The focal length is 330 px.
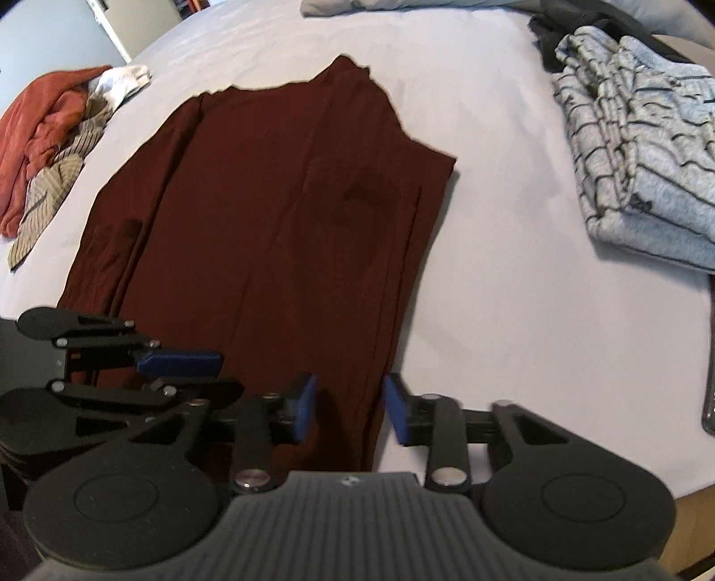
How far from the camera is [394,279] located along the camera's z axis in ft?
0.655

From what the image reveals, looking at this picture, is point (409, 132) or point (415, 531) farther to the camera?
point (409, 132)

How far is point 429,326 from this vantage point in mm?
199

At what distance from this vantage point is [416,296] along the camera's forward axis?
208 millimetres

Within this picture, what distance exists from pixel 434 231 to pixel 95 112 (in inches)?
30.61

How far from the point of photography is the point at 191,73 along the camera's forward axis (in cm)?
49.3

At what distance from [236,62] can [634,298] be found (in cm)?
65.4

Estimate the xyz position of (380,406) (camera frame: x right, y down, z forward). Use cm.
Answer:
(1.6, 5.7, 17.6)

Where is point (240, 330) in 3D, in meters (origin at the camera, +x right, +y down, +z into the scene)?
(-0.074, 0.019, 0.215)

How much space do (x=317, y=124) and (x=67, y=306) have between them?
1.054 ft

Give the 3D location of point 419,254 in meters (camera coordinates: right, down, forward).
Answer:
(0.043, -0.030, 0.205)

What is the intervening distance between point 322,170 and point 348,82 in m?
0.120

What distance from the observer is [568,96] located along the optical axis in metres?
0.201

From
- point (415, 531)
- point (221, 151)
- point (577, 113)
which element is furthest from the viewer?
point (221, 151)

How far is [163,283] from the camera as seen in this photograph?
0.828ft

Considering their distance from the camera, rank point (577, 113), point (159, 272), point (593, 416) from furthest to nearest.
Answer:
point (159, 272)
point (577, 113)
point (593, 416)

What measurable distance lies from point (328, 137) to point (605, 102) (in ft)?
0.775

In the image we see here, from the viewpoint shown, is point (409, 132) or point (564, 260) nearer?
point (564, 260)

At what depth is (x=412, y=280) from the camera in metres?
0.202

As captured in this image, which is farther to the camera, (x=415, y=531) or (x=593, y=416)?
(x=593, y=416)

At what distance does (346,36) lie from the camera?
41.9 cm

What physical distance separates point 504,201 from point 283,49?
47.4 centimetres

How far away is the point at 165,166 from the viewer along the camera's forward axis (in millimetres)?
309
